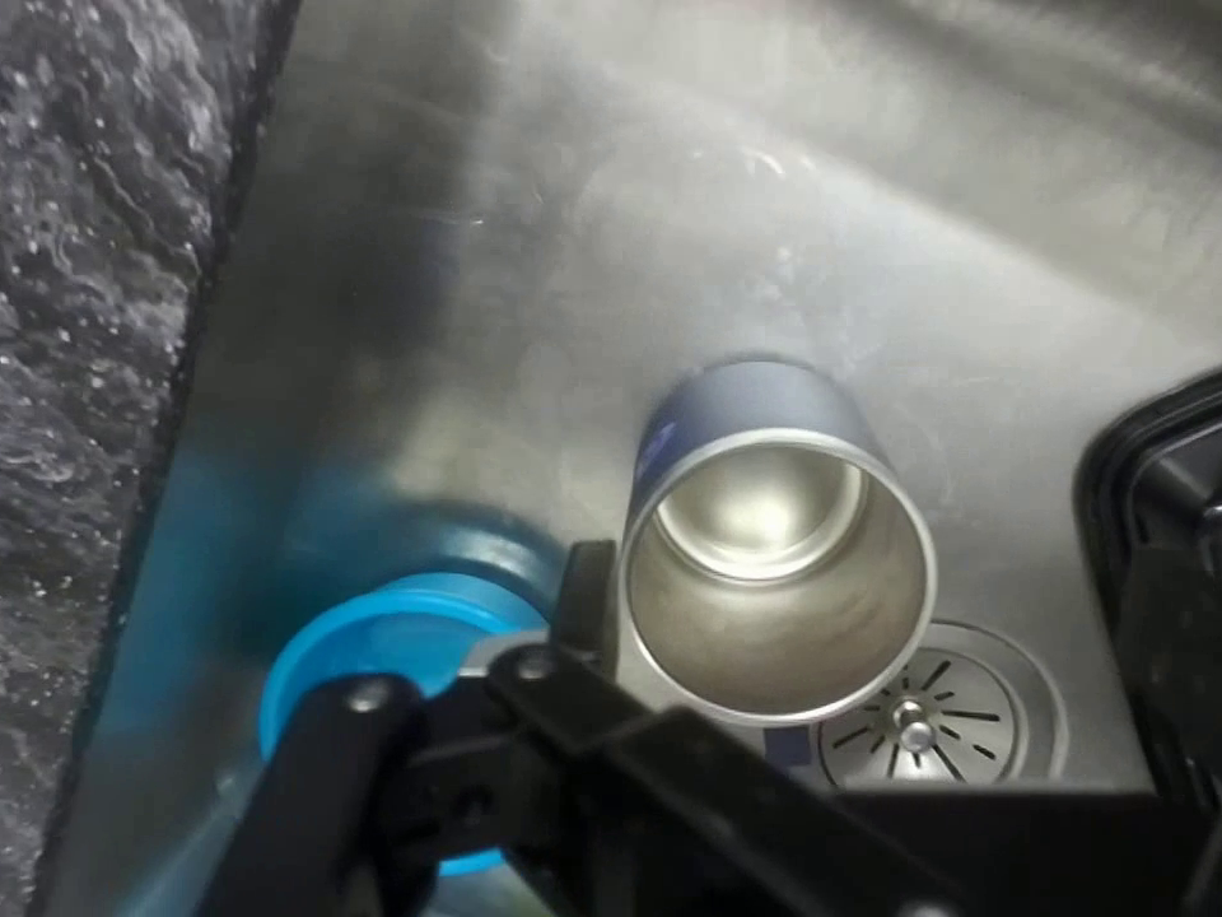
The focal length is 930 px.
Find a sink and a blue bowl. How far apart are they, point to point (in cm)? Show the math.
Sink: pixel (704, 241), depth ≈ 32.1 cm
Blue bowl: pixel (393, 637), depth ≈ 34.8 cm
Offset across the image ≈ 18.2 cm
Depth offset = 34.8 − 32.1 = 2.7 cm
Straight-line distance = √(offset across the image² + depth offset²) = √(18.2² + 2.7²) = 18.4 cm
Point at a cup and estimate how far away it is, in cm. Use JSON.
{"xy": [782, 572], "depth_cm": 35.7}
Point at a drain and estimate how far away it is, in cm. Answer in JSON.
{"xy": [946, 718], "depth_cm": 38.4}
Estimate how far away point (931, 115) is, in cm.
30.7
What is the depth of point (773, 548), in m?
0.357
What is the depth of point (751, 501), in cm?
35.1
